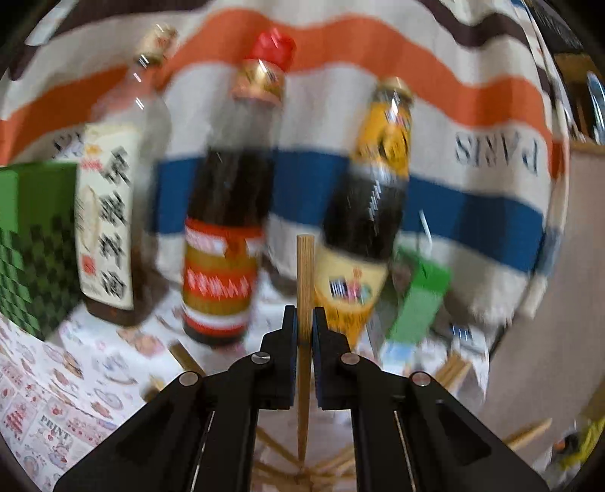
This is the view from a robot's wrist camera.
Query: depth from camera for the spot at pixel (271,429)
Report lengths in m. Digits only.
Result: 0.162
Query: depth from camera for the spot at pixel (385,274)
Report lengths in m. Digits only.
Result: 0.174
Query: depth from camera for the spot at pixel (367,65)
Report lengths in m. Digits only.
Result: 0.140
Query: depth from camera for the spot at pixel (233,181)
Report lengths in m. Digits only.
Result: 0.145
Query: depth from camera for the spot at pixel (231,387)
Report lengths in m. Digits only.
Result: 0.063
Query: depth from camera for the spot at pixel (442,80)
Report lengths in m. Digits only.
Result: 0.162
